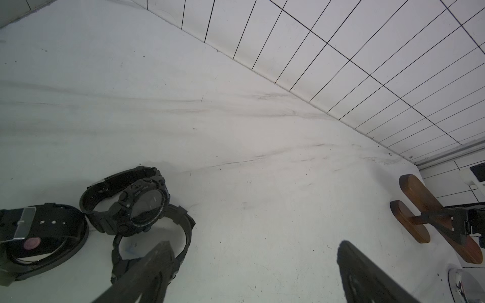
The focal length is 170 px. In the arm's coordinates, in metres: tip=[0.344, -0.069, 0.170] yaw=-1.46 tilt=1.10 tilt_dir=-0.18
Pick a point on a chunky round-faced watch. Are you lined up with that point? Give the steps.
Chunky round-faced watch: pixel (136, 204)
Going straight down, the gripper lands at: (191, 258)
Offset right in the picture ≈ -0.068 m
Offset up in the picture ≈ 0.038 m
Picture right, in the arm's axes = (cos(yaw), sin(yaw)) = (cos(-1.46), sin(-1.46)) = (0.111, -0.994)
Picture up, in the arm's axes = (-sin(yaw), cos(yaw)) = (0.994, 0.111)
Move = offset right × picture right + offset up × picture up = -0.068 × (0.111, -0.994) + 0.038 × (0.994, 0.111) = (0.030, 0.072) m
Goal = tip + move = (0.344, -0.069) + (0.030, 0.072) = (0.374, 0.003) m
Distance to move = √(0.030² + 0.072²) = 0.078 m
Lined up (within 0.02 m)? 0.078 ≥ 0.02, so no
